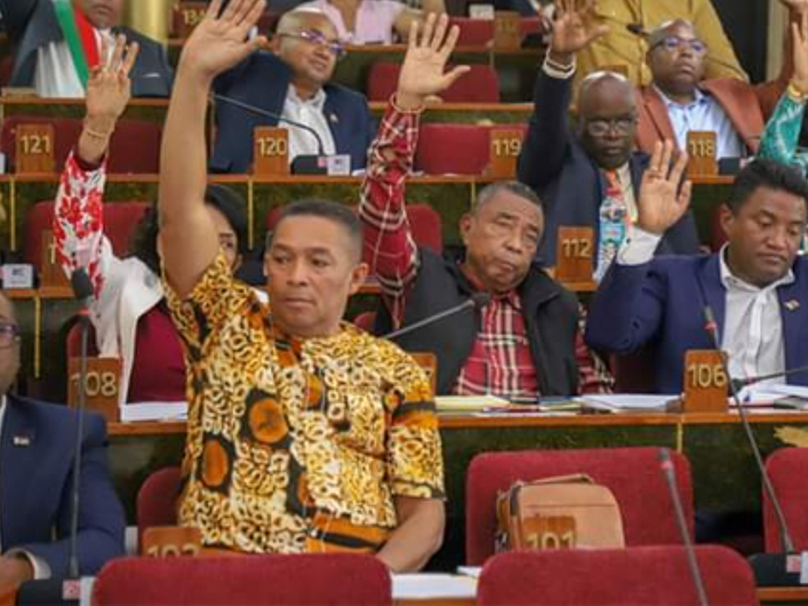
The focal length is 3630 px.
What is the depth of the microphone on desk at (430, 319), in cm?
656.5
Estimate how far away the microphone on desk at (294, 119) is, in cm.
933.3
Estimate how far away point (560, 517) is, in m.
5.250
